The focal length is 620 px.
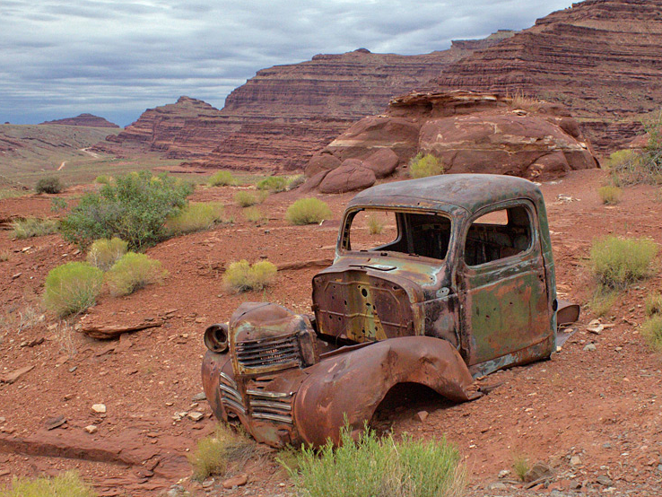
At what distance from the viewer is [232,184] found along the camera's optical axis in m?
28.8

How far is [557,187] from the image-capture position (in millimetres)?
18064

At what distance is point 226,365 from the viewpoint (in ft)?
16.0

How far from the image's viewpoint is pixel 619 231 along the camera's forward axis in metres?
10.6

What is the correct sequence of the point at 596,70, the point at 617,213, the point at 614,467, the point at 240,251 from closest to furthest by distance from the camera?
the point at 614,467
the point at 240,251
the point at 617,213
the point at 596,70

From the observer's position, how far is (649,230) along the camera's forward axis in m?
10.5

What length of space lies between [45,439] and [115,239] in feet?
20.9

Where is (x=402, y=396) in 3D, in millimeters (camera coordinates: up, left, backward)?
(-1255, -609, -5233)

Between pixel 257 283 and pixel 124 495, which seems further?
pixel 257 283

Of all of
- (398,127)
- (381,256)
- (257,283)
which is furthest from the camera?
(398,127)

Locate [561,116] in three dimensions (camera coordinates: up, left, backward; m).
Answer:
(5.18, -9.07, -24.17)

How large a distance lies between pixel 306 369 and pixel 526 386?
79.1 inches

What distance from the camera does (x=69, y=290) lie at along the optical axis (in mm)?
9098

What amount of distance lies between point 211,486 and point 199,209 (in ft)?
32.6

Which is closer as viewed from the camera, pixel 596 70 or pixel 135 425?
pixel 135 425

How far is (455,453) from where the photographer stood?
3270mm

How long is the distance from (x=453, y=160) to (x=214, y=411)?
16.4 m

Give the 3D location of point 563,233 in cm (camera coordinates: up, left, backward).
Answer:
(27, -422, -1110)

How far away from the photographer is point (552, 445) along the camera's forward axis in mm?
4140

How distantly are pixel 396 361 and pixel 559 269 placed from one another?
5317 mm

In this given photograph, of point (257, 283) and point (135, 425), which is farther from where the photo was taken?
point (257, 283)

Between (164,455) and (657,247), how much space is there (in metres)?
6.63

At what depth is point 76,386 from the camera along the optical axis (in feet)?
23.4
